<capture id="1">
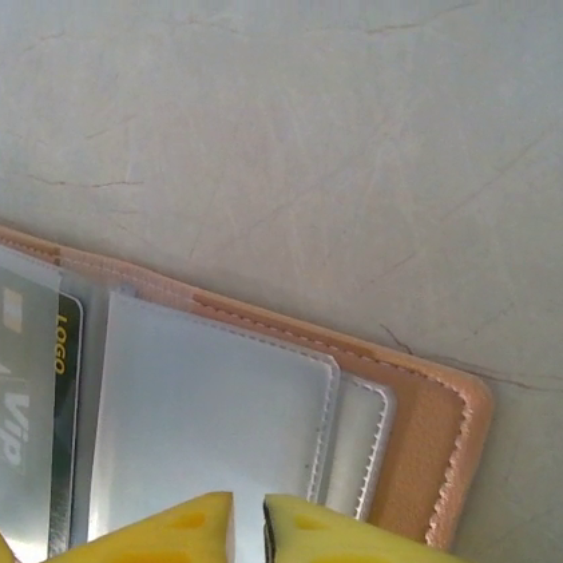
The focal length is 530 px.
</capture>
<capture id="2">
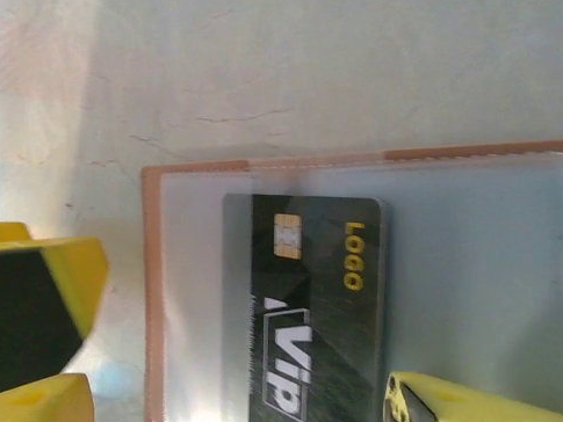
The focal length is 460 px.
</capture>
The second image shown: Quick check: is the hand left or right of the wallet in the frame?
Left
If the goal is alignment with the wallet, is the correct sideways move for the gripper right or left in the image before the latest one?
Left
